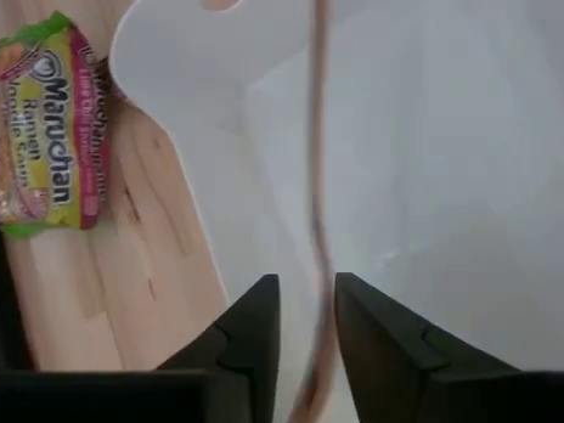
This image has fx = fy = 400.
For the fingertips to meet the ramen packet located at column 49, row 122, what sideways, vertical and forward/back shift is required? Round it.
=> Left 15 centimeters; up 3 centimeters; forward 15 centimeters
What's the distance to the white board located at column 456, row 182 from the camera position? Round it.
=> 17 centimeters
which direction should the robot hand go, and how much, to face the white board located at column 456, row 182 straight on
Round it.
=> Right 7 centimeters; up 1 centimeter
